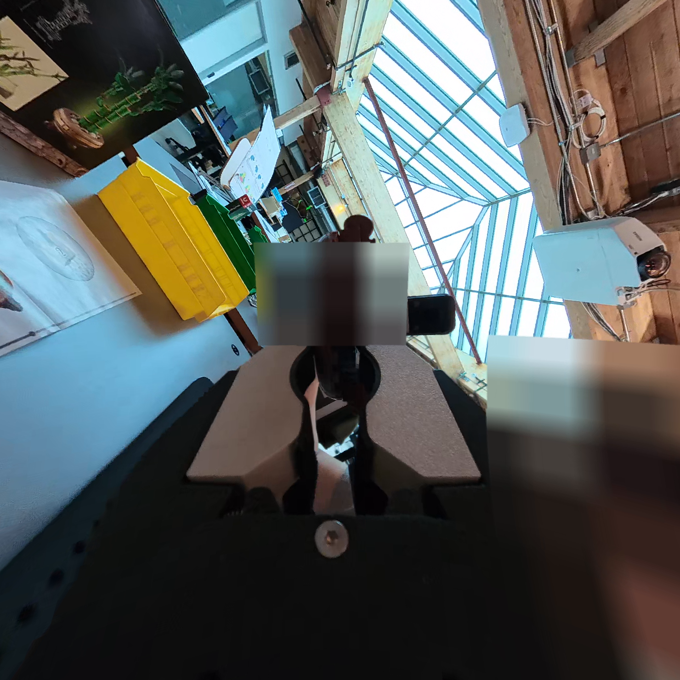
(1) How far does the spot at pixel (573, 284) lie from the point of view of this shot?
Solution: About 2056 mm.
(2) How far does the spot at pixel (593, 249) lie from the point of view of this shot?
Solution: About 1783 mm.
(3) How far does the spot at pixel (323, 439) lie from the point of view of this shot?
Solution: About 1322 mm.
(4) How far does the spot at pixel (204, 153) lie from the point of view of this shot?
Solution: About 4201 mm.
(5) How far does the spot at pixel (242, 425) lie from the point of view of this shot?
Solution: About 76 mm.
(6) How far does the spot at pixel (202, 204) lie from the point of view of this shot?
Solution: About 806 mm.
